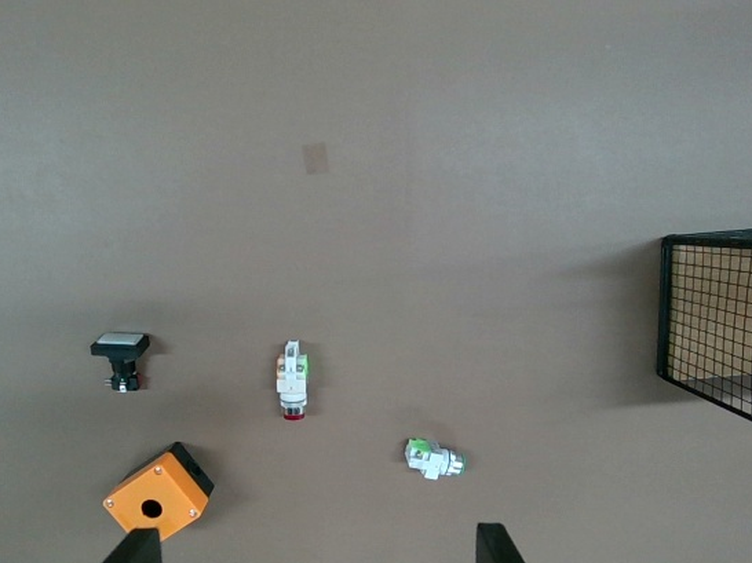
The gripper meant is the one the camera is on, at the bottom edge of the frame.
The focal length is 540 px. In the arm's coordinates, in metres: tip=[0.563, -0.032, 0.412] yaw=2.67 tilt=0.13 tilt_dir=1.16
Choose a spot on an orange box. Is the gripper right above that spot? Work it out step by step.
Orange box: pixel (165, 494)
Spot straight below the gripper: (342, 309)
Gap right in the image ≈ -0.184 m
Gap up in the image ≈ -0.176 m
Image right, in the arm's axes = (cos(yaw), sin(yaw)) = (cos(2.67), sin(2.67)) = (-0.891, 0.454)
Image up, in the arm's axes = (-sin(yaw), cos(yaw)) = (-0.454, -0.891)
Move = gap right × image right + gap up × image up = -0.184 × (-0.891, 0.454) + (-0.176) × (-0.454, -0.891) = (0.244, 0.073) m
New position = tip + move = (0.563, -0.032) + (0.244, 0.073) = (0.807, 0.041) m
Length of the move = √(0.244² + 0.073²) = 0.255 m
Lined up (within 0.02 m)? 0.255 ≥ 0.02, so no
